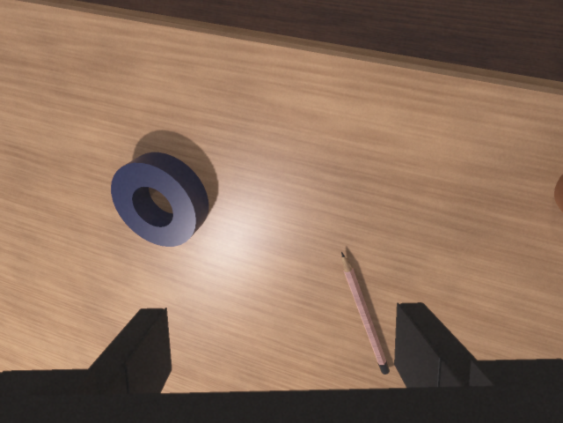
What's the left-right separation from the fingertips to the roll of tape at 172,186? A rough figure will do. 3 inches left, more or less.
What's the left-right separation from the fingertips to the point at 177,38? A rough figure will do. 2 inches left, more or less.
What's the left-right separation from the fingertips to the point at 499,326? A rough figure will do. 6 inches right, more or less.
my fingertips and the pencil: how far apart? A rough figure will do. Estimated at 6 inches.
in gripper frame, up/down to the point at 177,38? A rough figure will do. It's 5 inches up.
In the approach direction, what's the distance between the fingertips and the roll of tape? A rough figure will do. Around 5 inches forward.
Euclidean distance, fingertips → the point at 259,254? A rough figure will do. Estimated at 6 inches.
